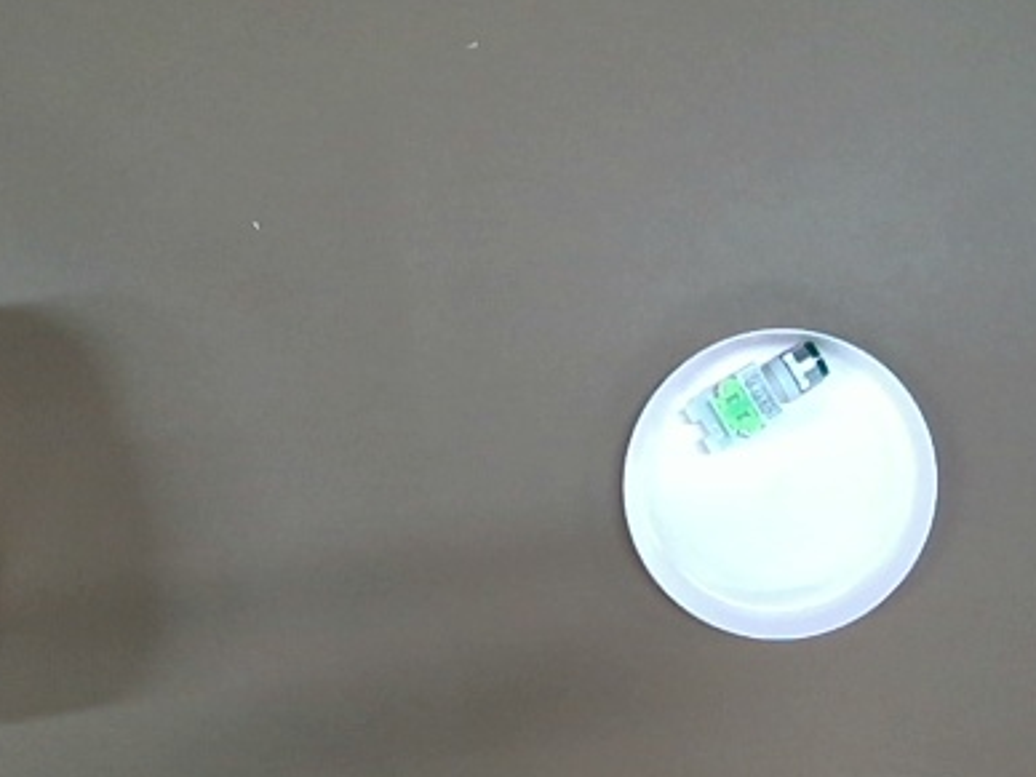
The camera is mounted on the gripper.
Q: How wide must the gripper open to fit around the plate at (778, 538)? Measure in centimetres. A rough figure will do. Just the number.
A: 19
